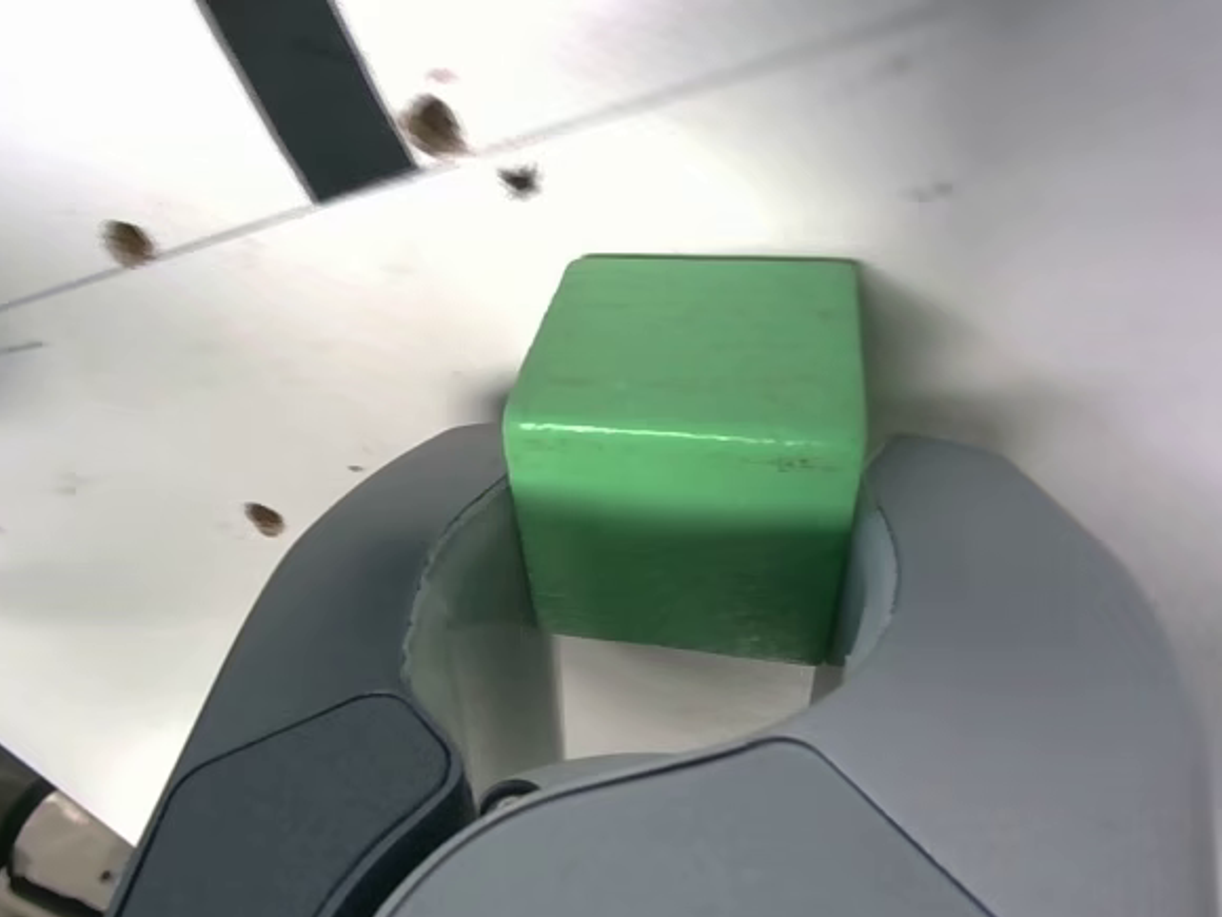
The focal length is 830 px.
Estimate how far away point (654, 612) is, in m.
0.11
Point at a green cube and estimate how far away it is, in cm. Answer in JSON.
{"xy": [685, 420], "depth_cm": 9.1}
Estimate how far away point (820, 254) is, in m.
0.11
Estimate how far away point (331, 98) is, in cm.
11.7
